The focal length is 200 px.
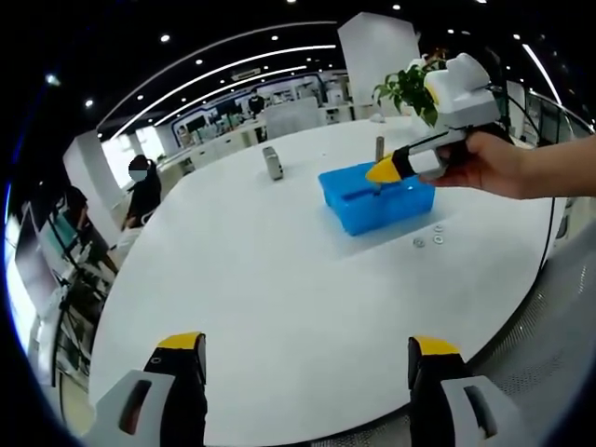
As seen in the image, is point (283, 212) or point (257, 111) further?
point (257, 111)

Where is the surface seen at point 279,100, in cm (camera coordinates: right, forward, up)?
(-67.7, 381.5, 336.4)

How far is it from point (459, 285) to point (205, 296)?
330 millimetres

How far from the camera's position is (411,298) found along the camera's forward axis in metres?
0.18

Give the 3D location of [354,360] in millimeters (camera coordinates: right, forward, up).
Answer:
(42, 151, -110)

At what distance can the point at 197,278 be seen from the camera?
277 millimetres

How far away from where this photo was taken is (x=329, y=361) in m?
0.15

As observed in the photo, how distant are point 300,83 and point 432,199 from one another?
16.916ft

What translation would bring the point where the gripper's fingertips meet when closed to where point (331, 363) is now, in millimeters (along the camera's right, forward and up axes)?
(18, 38, -55)

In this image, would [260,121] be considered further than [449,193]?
Yes

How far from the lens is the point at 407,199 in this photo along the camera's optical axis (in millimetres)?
251

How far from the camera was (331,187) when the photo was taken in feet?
1.09

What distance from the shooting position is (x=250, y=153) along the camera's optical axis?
2.730ft

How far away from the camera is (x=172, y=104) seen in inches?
125.64

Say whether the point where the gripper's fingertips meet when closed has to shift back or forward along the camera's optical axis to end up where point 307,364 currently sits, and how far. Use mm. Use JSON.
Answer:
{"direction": "forward", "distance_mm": 42}

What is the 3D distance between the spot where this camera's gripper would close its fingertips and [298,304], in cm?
9.7

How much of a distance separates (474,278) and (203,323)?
1.123ft

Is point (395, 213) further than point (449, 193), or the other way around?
point (449, 193)

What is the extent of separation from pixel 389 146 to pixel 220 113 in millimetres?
4706

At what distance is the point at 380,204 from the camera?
24.3 cm

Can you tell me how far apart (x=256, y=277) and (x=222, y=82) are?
5.30 metres

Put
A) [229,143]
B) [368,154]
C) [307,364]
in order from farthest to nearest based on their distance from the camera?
1. [229,143]
2. [368,154]
3. [307,364]

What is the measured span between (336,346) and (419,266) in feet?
0.44

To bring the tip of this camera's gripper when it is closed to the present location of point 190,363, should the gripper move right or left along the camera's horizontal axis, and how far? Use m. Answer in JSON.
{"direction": "left", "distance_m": 0.055}

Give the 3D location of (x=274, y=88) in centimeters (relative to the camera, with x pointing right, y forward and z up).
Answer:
(-81.7, 365.9, 368.4)

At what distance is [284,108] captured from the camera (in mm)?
1289

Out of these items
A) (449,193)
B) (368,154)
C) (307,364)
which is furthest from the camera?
(368,154)
